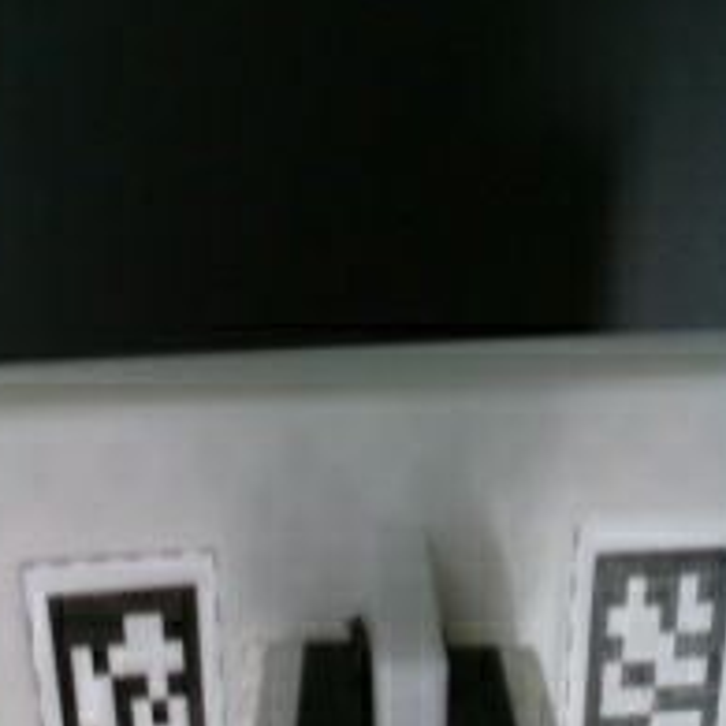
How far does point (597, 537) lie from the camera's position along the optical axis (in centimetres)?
8.4

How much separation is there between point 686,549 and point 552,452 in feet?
0.07

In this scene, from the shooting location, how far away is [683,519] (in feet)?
0.27

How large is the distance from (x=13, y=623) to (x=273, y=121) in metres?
0.08

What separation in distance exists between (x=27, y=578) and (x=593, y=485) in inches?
3.14

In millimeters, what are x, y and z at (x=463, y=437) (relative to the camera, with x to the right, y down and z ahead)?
(14, 6, 81)

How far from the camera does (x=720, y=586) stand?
85 millimetres

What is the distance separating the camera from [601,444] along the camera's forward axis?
8.1cm

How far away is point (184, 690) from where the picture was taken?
86 millimetres

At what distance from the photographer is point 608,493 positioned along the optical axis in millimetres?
82

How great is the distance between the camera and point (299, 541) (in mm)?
83

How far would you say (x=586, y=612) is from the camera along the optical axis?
0.280 ft

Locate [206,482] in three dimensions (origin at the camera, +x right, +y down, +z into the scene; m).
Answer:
(-0.022, 0.009, 0.081)

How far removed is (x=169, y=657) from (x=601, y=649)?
63 millimetres

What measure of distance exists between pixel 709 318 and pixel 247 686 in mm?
127

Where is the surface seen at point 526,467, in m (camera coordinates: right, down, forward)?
(0.023, 0.008, 0.082)

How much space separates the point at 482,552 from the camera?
84mm
